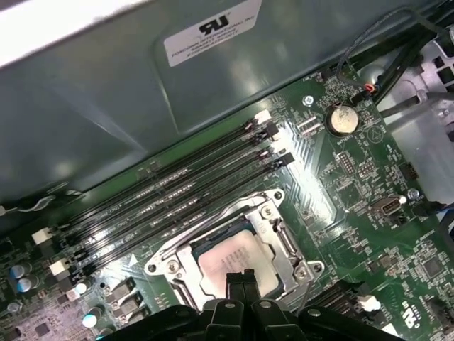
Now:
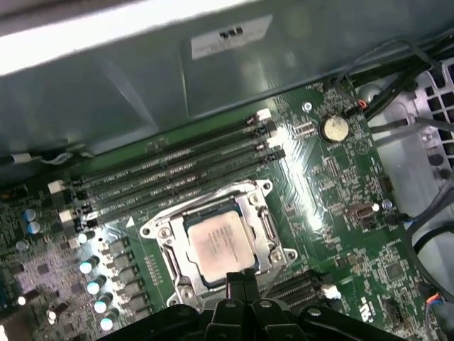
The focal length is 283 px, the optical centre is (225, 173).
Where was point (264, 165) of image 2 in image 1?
[272, 173]
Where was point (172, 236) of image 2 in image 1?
[181, 269]
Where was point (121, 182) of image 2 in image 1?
[116, 218]
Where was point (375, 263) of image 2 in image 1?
[411, 261]
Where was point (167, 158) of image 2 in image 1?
[163, 182]
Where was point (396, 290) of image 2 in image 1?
[440, 288]
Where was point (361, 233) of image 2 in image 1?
[390, 230]
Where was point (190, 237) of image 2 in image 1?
[202, 267]
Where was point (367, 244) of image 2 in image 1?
[398, 241]
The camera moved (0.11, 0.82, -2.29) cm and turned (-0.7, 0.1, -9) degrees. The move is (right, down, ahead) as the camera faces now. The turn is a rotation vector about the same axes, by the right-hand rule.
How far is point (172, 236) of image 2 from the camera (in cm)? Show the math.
In image 1: (181, 269)
Lens distortion: small
Without the rotation = (181, 269) rotated by (0.7, -0.1, 9) degrees = (167, 257)
Parallax in y = 257 - 236 = 21 px
Pixels from centre = 257 - 173 = 84 px
Depth = (focal length · move down - pixels from centre · move ahead) / parallax = (283 · 0.82 - 84 · (-2.29)) / 21 = (232.06 - (-192.36)) / 21 = 424.42 / 21 = 20.2 cm
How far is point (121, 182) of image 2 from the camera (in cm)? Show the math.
In image 1: (116, 218)
Lens distortion: small
Without the rotation = (116, 218) rotated by (0.7, -0.1, 9) degrees = (110, 197)
Parallax in y = 197 - 182 = 15 px
Pixels from centre = 197 - 173 = 24 px
Depth = (focal length · move down - pixels from centre · move ahead) / parallax = (283 · 0.82 - 24 · (-2.29)) / 15 = (232.06 - (-54.96)) / 15 = 287.02 / 15 = 19.1 cm
